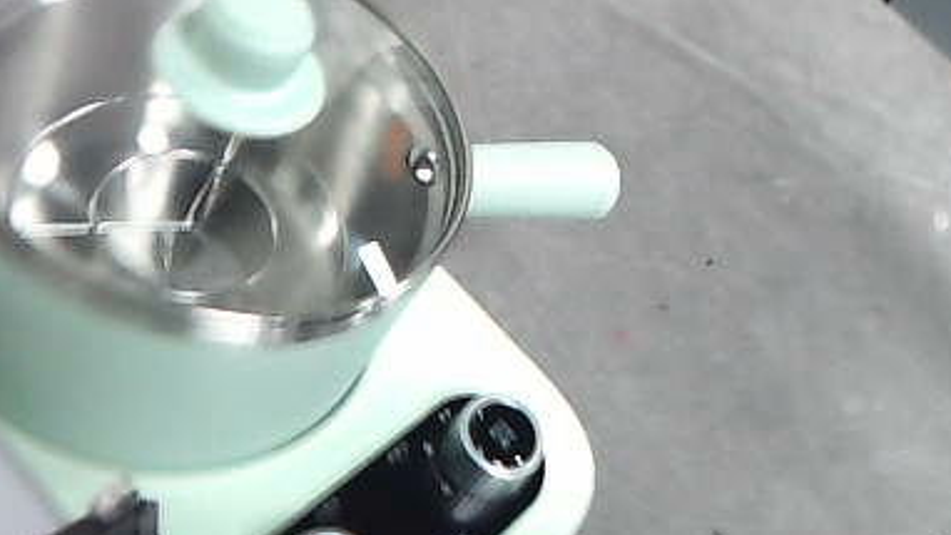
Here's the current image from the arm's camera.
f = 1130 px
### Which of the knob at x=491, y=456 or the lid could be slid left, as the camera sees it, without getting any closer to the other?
the lid

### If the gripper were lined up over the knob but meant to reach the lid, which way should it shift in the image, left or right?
left

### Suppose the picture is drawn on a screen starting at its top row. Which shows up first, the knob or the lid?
the lid

